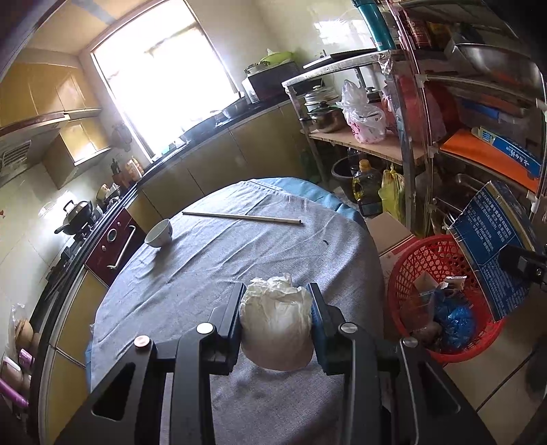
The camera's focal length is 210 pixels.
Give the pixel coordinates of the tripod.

not visible

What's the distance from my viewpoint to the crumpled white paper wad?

roughly 8.3 centimetres

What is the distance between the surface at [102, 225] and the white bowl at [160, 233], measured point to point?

roughly 60.5 centimetres

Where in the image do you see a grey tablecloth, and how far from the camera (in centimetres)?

[212, 274], 42.9 centimetres

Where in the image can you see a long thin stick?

[269, 219]

